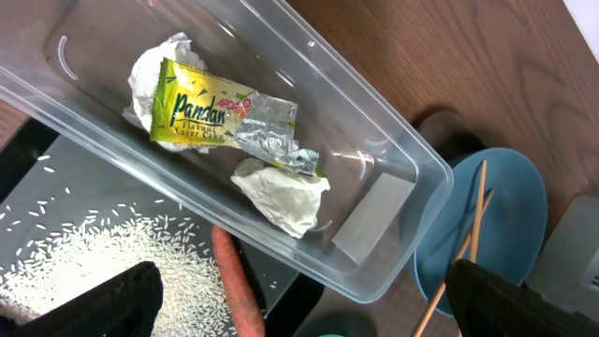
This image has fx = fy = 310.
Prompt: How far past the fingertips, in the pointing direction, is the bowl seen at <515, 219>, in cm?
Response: 25 cm

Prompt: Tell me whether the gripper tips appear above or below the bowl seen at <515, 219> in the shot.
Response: below

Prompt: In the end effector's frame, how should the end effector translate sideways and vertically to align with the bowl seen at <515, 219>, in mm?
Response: right 279 mm; down 161 mm

